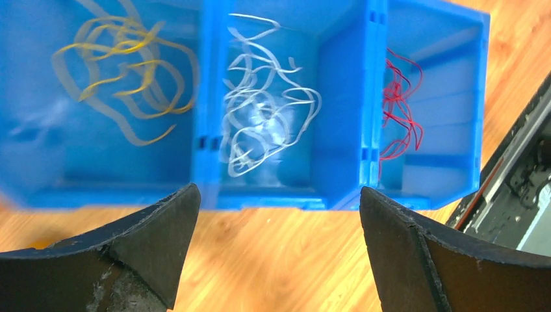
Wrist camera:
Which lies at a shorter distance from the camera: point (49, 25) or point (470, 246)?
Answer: point (470, 246)
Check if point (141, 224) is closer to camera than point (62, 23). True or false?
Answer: true
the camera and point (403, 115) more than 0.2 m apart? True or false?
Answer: true
